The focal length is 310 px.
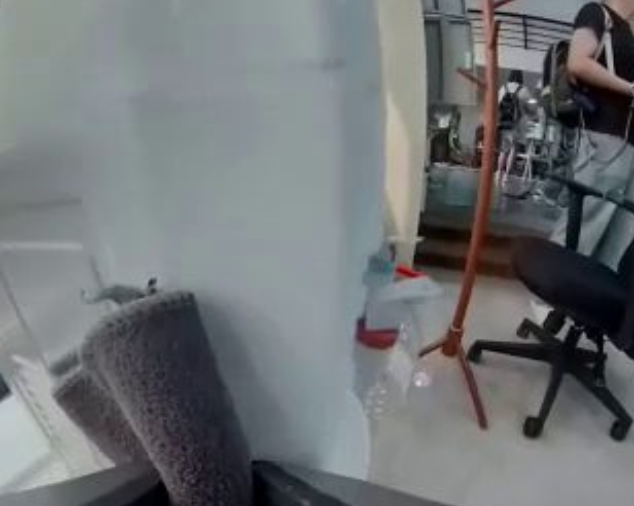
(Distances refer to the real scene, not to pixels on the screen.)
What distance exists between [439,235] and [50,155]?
2295mm

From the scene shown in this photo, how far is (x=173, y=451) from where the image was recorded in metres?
0.07

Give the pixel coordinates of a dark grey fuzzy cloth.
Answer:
(186, 455)

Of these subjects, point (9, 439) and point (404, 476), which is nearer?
point (9, 439)

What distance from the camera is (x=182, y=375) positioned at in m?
0.07

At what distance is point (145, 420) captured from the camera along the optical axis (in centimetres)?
6.6

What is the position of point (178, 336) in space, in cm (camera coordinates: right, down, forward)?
(-3.5, 2.1, 7.2)

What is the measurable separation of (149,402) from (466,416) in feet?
3.83

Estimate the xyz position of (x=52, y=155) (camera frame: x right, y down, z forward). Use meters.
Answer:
(-0.082, -0.037, 0.078)

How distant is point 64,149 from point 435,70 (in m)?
1.81

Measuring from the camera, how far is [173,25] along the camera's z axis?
0.198ft

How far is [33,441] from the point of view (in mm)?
292

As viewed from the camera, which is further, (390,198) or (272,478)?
(390,198)

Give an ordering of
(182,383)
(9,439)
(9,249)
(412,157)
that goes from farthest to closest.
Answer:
(412,157)
(9,439)
(9,249)
(182,383)

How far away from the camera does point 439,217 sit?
2.17 meters

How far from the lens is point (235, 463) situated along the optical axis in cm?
7.7

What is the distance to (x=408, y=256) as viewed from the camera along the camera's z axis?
1573 mm

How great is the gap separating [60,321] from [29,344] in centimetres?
4.6
